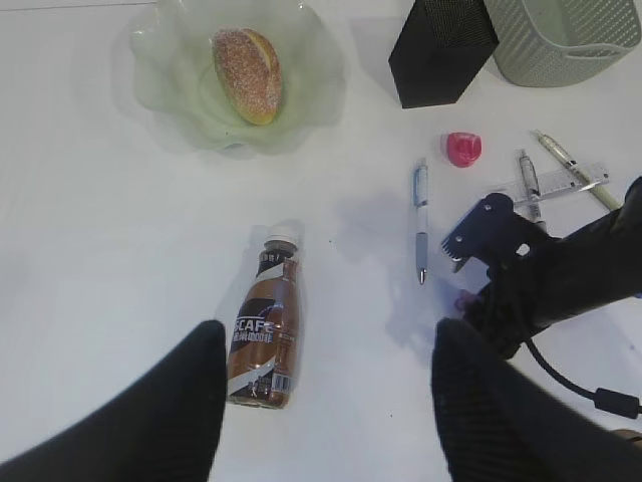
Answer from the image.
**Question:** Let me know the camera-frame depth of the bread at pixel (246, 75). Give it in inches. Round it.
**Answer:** The bread at pixel (246, 75) sits about 20 in away.

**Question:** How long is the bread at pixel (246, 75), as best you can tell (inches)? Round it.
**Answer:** It's 4 in long.

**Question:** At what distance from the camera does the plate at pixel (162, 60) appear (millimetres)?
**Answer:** Approximately 526 mm.

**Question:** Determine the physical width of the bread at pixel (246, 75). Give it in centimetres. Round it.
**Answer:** Best guess: 6 cm.

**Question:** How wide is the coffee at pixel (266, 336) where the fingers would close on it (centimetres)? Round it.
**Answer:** 6 cm

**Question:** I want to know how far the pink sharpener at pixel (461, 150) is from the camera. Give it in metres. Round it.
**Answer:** Somewhere near 0.57 m.

